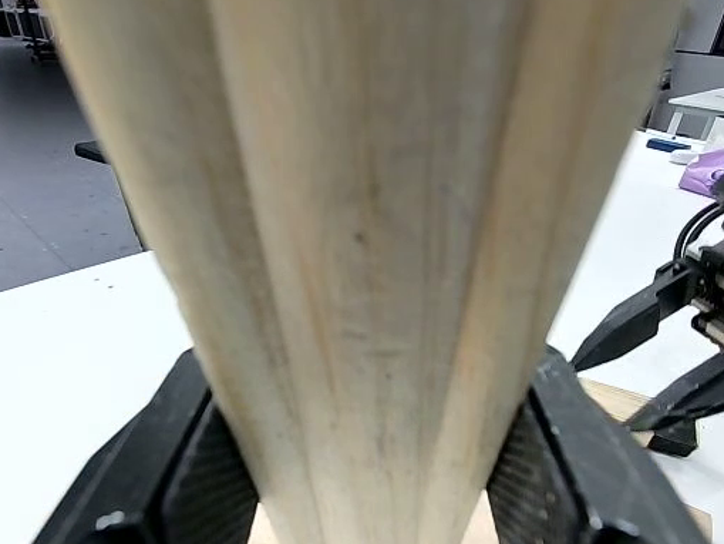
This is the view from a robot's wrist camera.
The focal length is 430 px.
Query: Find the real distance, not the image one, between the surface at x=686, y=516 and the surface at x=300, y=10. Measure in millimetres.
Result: Around 68 millimetres, point to point.
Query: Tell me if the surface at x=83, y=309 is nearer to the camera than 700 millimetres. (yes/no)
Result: yes
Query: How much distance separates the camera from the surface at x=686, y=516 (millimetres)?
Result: It's about 47 millimetres away.
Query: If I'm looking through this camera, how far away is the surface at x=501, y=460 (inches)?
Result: I'd say 2.7 inches.
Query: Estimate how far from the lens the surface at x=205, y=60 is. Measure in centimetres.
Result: 4.3 centimetres, roughly.
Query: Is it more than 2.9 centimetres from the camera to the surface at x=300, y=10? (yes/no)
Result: yes
